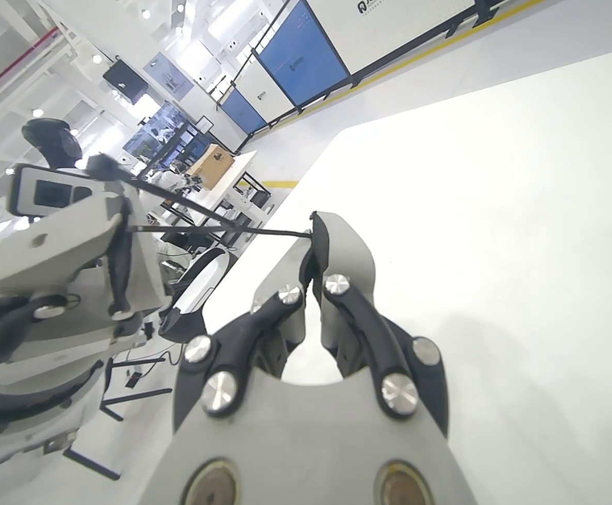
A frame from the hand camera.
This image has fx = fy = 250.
I need the actual distance from pixel x=161, y=358 to pixel x=257, y=56, not the on-screen one.

3.85 m

So is pixel x=456, y=134 further from the camera than 0.14 m, would you say?

yes

Quick one: depth of pixel x=161, y=358?

2.32 m

distance from camera to pixel x=87, y=75?

3.91 m

How far is pixel x=87, y=75 to pixel x=576, y=420?

6.26 m

What is the distance between the camera and pixel x=257, y=56?

3.08 m

Quick check: how far is pixel x=140, y=100 from pixel x=542, y=336?

5.96 m

i need the depth for pixel x=140, y=100

4.25 m

